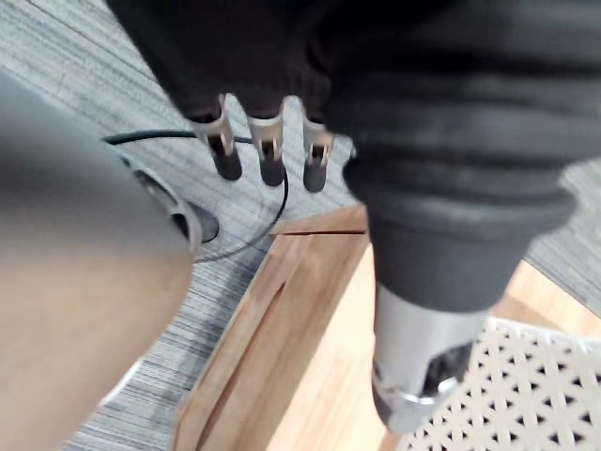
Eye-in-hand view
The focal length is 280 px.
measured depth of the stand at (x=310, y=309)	228 millimeters
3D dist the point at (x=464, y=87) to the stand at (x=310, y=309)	205 millimeters
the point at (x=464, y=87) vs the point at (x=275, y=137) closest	The point at (x=464, y=87)
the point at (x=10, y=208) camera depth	75 millimeters
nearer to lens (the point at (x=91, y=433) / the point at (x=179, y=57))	The point at (x=179, y=57)
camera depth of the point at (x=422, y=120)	45 millimeters
